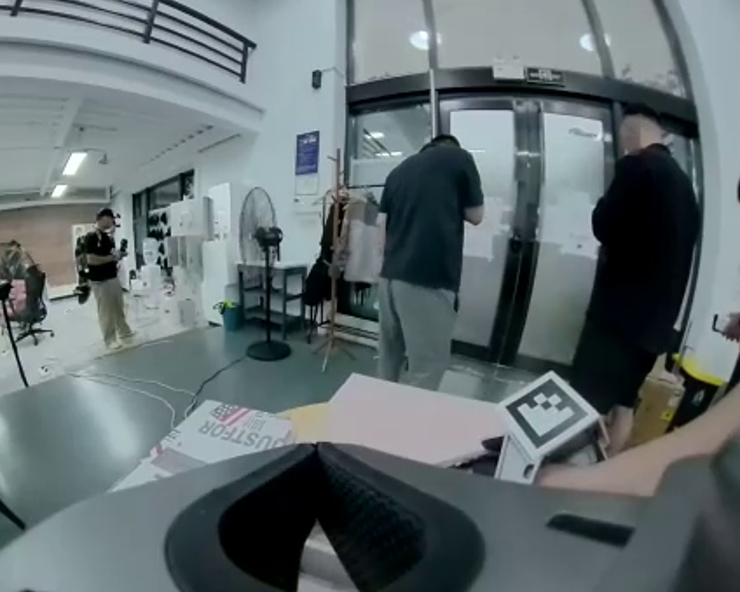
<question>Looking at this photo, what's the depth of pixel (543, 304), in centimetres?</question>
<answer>approx. 226.2 cm</answer>
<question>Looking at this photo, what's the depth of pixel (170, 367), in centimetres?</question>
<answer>approx. 172.8 cm</answer>
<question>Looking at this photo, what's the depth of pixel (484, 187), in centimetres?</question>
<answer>approx. 230.5 cm</answer>
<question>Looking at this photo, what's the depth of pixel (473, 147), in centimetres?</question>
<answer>approx. 227.0 cm</answer>
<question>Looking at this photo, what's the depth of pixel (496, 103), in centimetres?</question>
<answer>approx. 211.3 cm</answer>
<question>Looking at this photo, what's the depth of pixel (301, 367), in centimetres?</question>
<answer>approx. 199.9 cm</answer>
